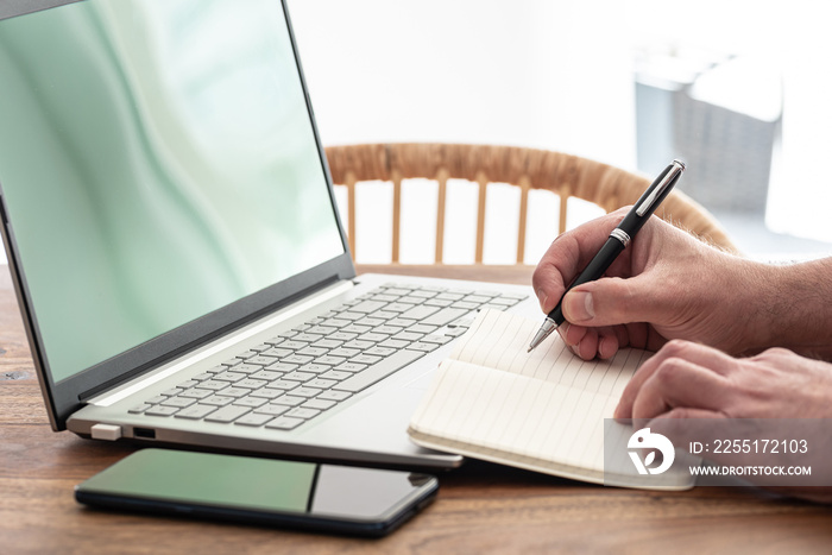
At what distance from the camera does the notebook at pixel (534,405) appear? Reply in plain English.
By my estimate, the notebook at pixel (534,405) is 24.4in from the camera.
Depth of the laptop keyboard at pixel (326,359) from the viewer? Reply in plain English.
The camera is separated from the laptop keyboard at pixel (326,359) by 27.8in.
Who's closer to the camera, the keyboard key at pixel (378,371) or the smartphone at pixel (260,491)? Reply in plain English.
From the camera's viewpoint, the closer of the keyboard key at pixel (378,371) and the smartphone at pixel (260,491) is the smartphone.
